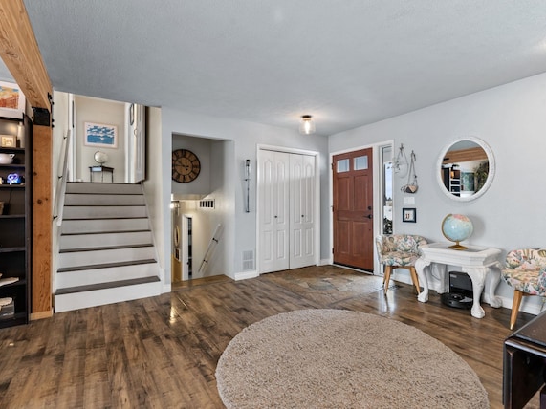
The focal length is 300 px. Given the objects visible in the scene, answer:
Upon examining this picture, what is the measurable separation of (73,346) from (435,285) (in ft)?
13.5

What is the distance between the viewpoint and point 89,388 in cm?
205

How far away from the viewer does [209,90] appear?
3.60m

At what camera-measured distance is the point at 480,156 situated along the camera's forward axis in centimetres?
355

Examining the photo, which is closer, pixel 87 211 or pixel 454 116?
pixel 454 116

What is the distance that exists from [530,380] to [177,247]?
744 centimetres

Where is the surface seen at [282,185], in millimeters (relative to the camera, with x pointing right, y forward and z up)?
(178, 5360, 330)

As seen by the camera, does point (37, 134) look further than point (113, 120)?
No

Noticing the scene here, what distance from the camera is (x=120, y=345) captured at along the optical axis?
104 inches

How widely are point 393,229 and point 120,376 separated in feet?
12.8

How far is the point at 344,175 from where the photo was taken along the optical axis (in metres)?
5.50

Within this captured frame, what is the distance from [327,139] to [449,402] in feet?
15.7

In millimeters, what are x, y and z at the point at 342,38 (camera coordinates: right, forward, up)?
(564, 2416, 1333)

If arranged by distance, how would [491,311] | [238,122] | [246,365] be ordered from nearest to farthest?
1. [246,365]
2. [491,311]
3. [238,122]

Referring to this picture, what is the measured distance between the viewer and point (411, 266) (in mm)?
3861

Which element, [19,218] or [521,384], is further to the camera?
[19,218]

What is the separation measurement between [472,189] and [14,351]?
16.1 feet

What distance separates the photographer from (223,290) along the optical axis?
4262mm

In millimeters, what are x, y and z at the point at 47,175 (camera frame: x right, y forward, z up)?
(-2402, 3342, 311)

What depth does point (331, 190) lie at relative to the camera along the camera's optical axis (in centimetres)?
580

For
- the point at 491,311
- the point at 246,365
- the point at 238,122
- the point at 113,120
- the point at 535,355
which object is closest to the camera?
the point at 535,355

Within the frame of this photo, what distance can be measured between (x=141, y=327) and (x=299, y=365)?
169 centimetres

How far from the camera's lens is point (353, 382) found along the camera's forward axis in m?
1.99
